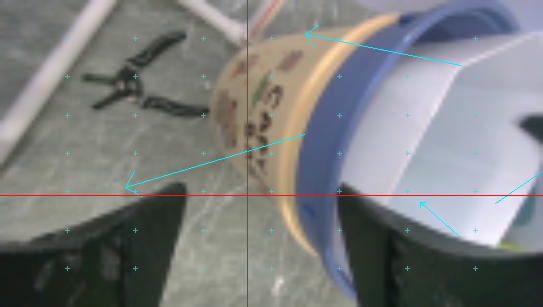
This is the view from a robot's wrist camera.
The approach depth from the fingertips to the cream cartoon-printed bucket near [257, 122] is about 3.6 inches.
